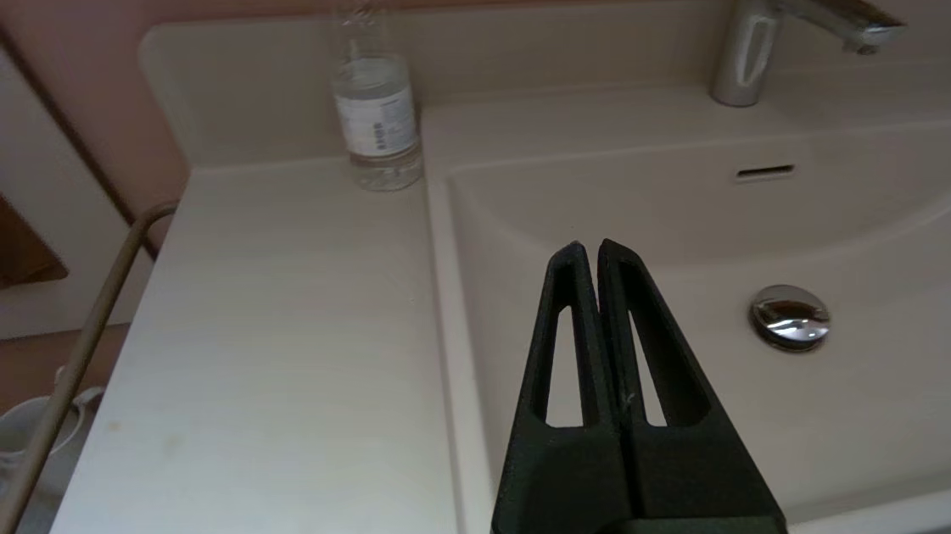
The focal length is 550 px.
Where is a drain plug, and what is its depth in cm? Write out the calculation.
Location: (790, 317)
Endpoints: (751, 304), (827, 332)
Size in the image = sqrt((827 - 751)**2 + (332 - 304)**2) = 81 px
Real size ~ 6.9 cm
Depth = focal length * real size / size in the image = 550 * 6.9 / 81 = 46.9 cm
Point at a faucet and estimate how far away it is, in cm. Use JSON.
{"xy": [819, 8], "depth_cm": 40.4}
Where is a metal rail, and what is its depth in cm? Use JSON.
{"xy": [24, 480], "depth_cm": 37.0}
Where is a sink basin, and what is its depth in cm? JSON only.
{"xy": [884, 190], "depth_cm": 54.2}
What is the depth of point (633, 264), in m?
0.113
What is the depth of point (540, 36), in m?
0.507
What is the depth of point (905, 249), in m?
0.545
